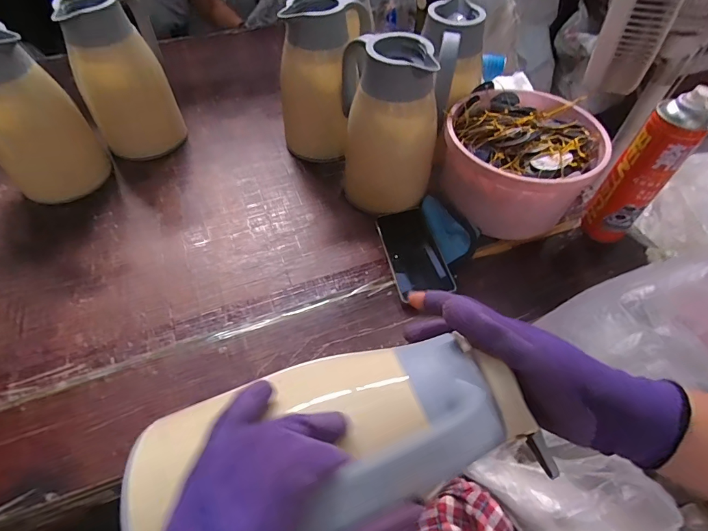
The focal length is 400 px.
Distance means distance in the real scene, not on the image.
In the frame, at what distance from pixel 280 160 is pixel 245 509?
2.104ft

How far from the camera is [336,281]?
56.6cm

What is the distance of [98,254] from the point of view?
1.926 feet

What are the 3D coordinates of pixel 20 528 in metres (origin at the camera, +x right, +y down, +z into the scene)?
(-0.335, 0.264, 0.398)

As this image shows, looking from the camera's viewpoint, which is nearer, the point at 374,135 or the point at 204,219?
the point at 374,135

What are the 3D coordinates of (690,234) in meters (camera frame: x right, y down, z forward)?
(0.842, -0.079, 0.993)

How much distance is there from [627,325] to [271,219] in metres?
0.488

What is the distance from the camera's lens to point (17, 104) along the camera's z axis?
554 mm

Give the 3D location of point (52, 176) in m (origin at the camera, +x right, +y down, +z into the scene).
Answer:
(-0.470, -0.139, 0.618)

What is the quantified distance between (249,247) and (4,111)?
1.242ft

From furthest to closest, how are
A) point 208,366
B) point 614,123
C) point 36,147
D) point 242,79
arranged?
point 614,123 > point 242,79 > point 36,147 > point 208,366

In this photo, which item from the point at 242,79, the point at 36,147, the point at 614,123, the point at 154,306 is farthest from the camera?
the point at 614,123

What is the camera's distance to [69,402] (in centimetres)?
45.7

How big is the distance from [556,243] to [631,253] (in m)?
0.114

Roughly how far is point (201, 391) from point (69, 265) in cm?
29.3

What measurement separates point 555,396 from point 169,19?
1.621m

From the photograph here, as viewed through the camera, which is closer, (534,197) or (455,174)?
(534,197)

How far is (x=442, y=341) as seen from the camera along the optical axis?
0.284 meters

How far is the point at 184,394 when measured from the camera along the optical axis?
466 mm

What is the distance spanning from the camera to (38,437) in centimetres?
43.1

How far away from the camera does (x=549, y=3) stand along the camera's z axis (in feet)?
7.119

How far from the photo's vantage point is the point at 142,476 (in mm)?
246
